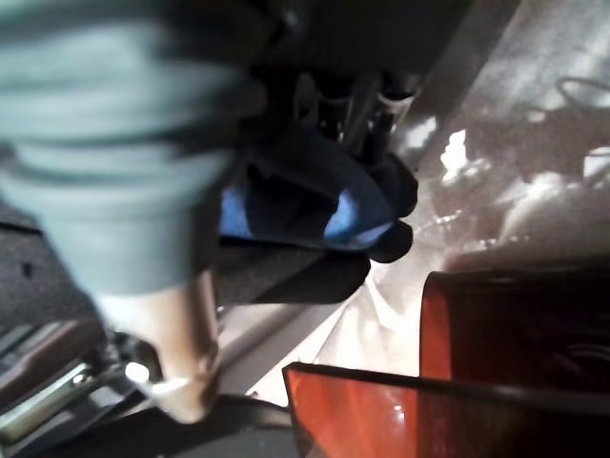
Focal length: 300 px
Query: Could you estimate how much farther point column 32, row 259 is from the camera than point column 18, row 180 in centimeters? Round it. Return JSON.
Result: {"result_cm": 4}
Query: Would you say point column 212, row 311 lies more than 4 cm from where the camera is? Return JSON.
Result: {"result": true}
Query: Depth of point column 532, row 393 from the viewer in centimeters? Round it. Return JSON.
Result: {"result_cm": 11}
